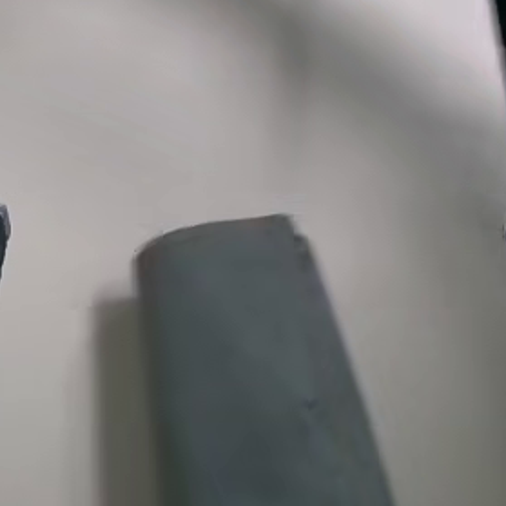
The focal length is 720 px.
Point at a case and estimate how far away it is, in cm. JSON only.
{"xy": [256, 419], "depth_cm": 19.2}
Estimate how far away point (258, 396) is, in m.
0.20
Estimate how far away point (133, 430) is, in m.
0.22
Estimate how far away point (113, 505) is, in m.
0.20
